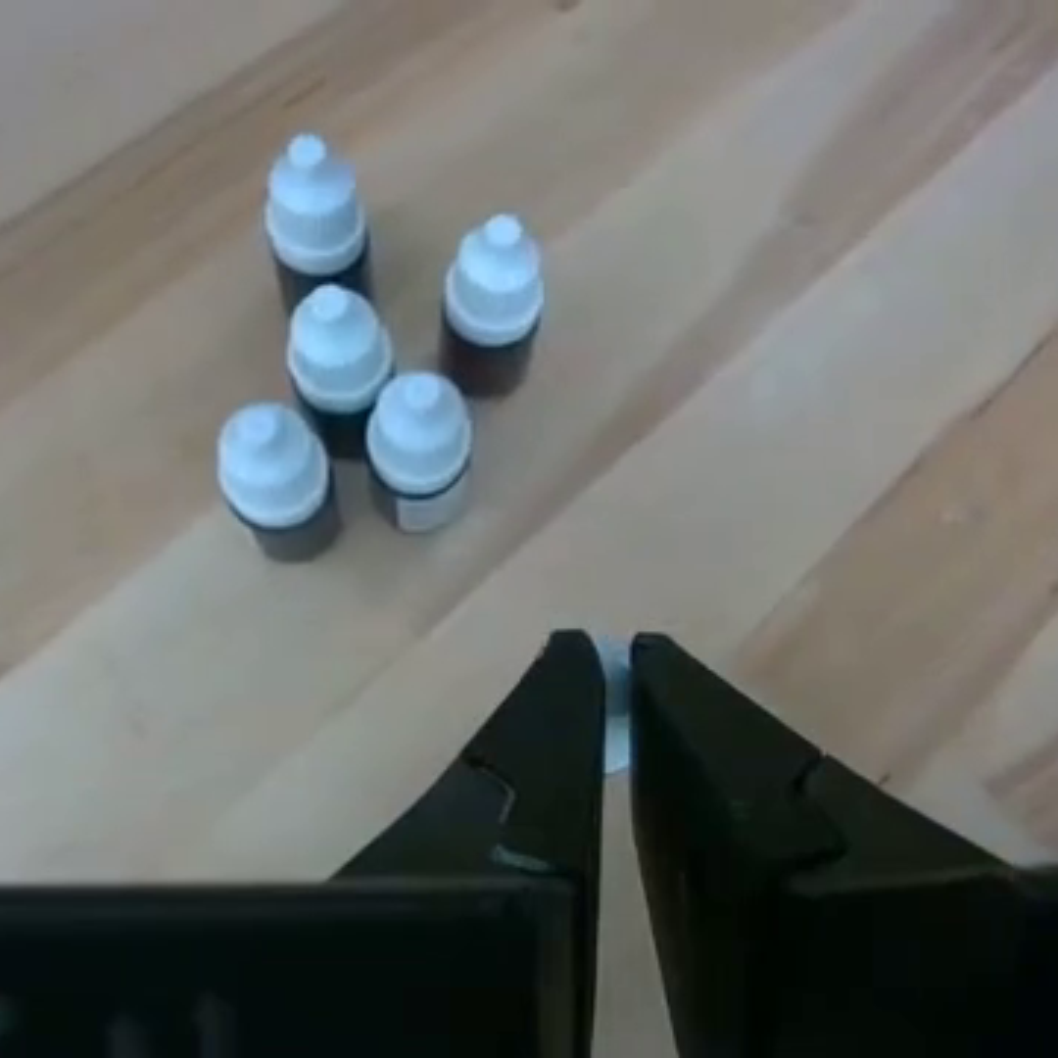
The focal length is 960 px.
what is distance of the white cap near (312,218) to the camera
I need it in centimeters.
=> 16.4 centimeters
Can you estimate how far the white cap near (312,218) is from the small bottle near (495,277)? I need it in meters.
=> 0.033 meters
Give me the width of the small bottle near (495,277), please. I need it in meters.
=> 0.017 meters
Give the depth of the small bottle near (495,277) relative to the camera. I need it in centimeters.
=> 16.1 centimeters
